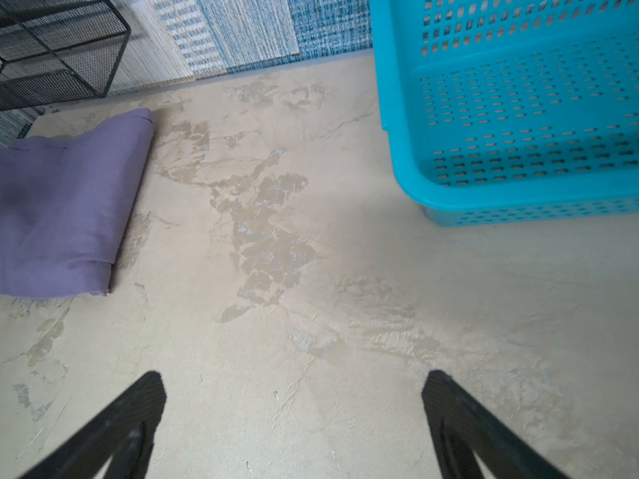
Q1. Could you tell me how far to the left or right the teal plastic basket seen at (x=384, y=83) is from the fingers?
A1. Estimate: 6.4 cm right.

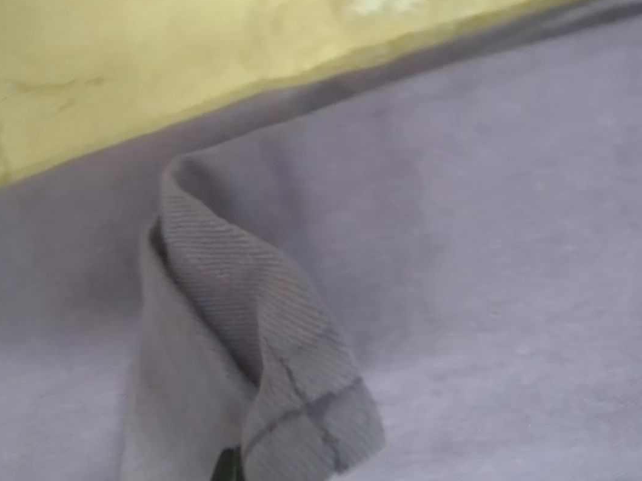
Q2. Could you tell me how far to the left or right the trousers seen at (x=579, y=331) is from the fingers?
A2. Estimate: 8.9 cm right.

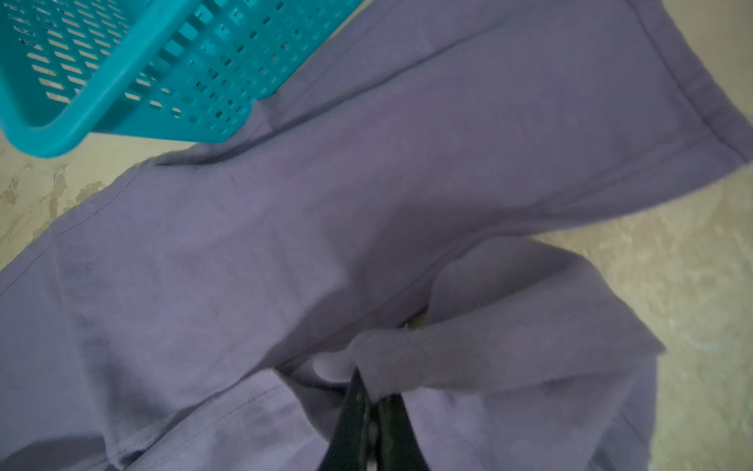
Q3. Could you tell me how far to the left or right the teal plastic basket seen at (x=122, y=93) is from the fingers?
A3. Estimate: 11.2 cm left.

